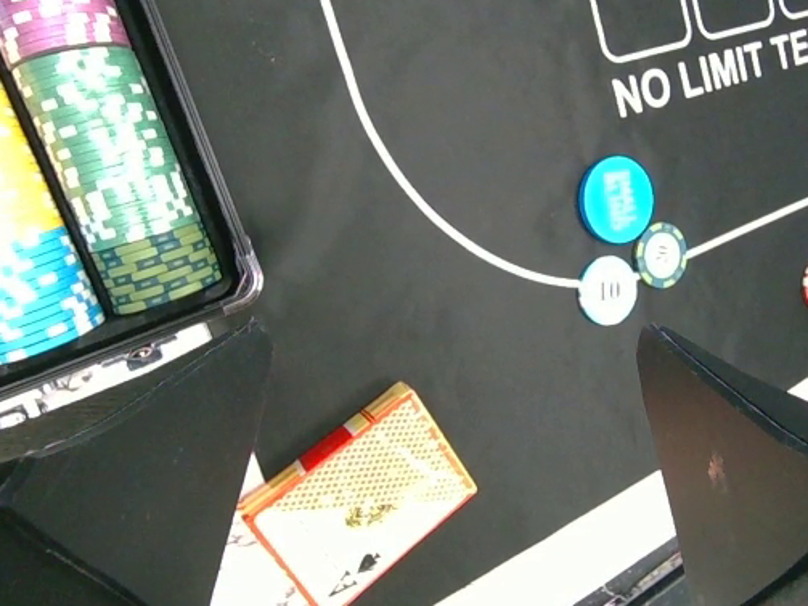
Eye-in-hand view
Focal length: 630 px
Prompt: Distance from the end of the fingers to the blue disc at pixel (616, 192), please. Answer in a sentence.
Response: The fingertips are 9.4 inches from the blue disc at pixel (616, 192).

